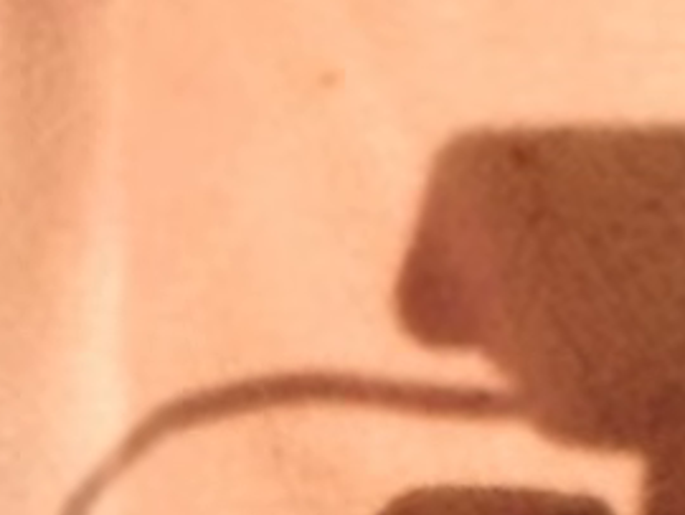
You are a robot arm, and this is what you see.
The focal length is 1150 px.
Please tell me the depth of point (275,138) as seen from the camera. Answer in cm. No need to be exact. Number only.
15
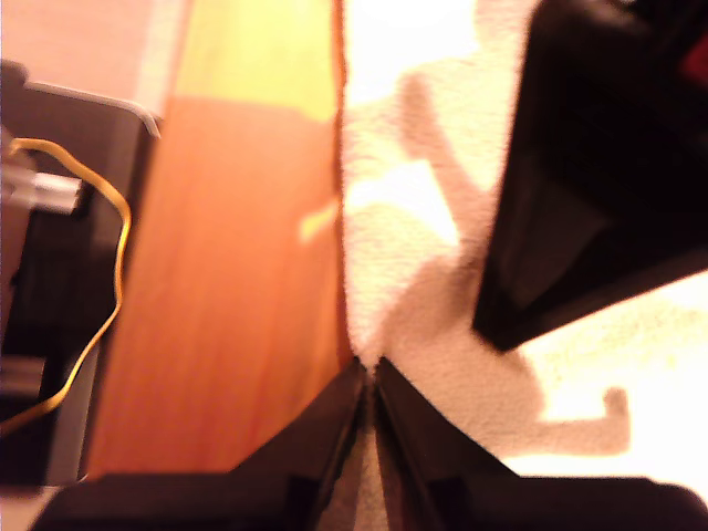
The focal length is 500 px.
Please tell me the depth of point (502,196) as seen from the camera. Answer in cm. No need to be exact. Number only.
10
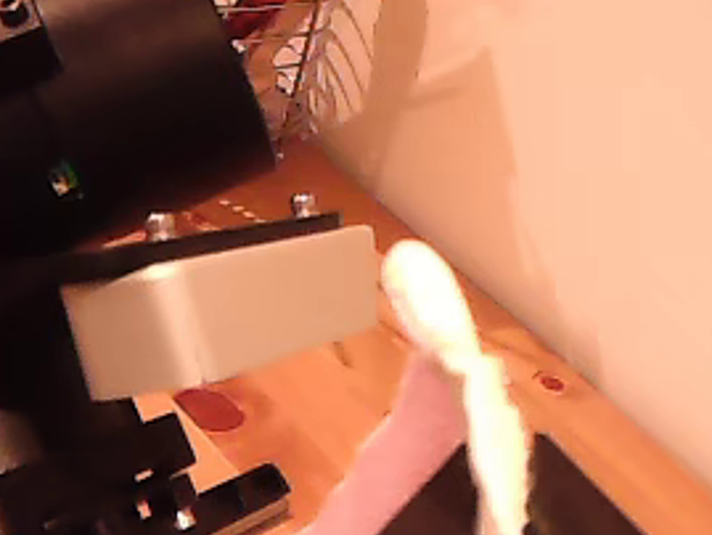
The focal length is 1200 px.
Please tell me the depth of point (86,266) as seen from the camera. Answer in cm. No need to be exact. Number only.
23
